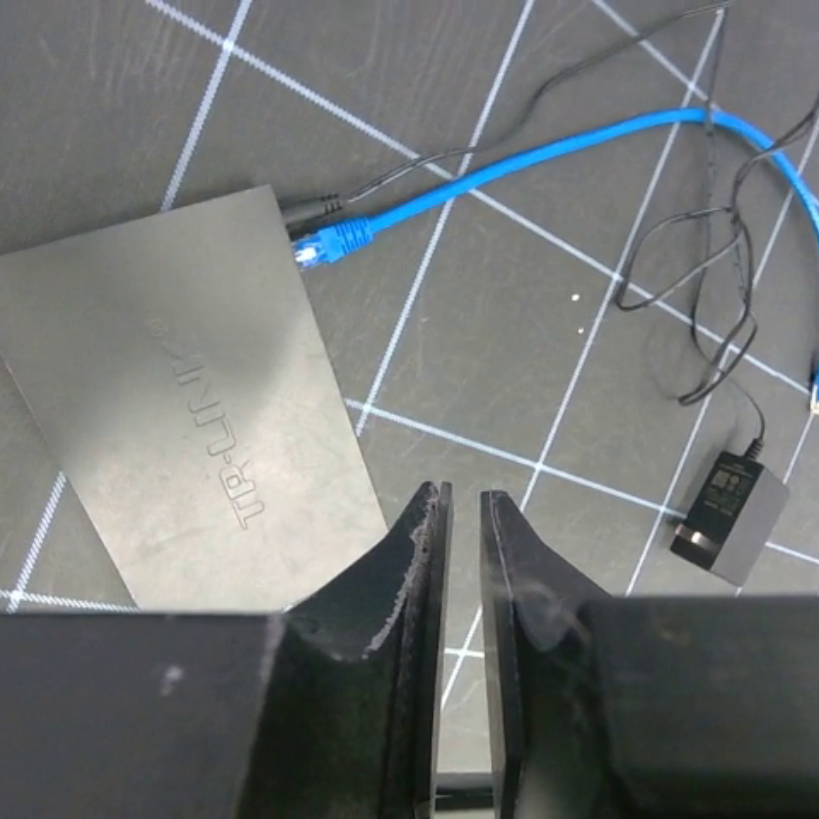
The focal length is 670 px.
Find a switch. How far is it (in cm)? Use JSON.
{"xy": [171, 377], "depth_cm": 23.3}
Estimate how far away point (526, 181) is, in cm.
31.4
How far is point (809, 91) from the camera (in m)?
0.40
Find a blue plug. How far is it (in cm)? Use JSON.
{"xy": [331, 239], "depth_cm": 26.0}
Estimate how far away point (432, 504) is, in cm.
12.8
